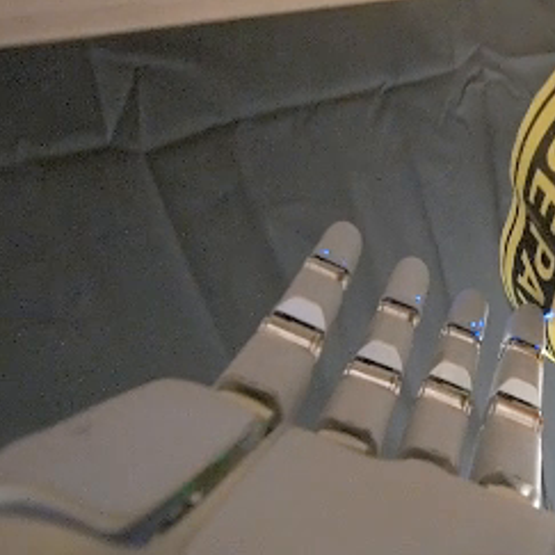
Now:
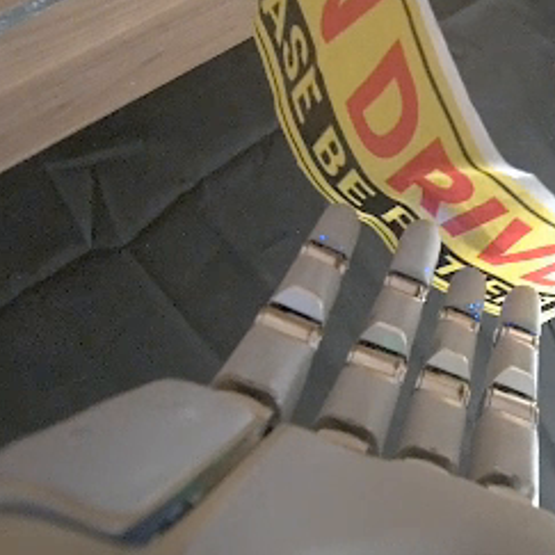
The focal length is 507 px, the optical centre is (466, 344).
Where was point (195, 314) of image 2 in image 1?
[190, 242]
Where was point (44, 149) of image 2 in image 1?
[94, 34]
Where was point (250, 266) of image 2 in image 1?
[259, 216]
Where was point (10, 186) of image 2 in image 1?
[48, 56]
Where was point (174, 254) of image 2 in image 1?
[189, 179]
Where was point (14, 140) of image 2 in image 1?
[70, 18]
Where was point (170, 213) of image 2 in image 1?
[197, 139]
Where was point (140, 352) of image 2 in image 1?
[124, 260]
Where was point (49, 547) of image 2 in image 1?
on the gripper
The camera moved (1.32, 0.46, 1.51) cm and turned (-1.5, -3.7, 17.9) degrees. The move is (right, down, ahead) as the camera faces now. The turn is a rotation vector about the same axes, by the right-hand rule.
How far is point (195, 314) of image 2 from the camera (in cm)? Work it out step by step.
Match in image 1: (190, 242)
Lens distortion: small, but non-square pixels can throw off triangulation
Depth ≈ 58.7 cm
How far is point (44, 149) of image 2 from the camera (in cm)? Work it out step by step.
Match in image 1: (94, 34)
Lens distortion: small, but non-square pixels can throw off triangulation
Depth ≈ 50.5 cm
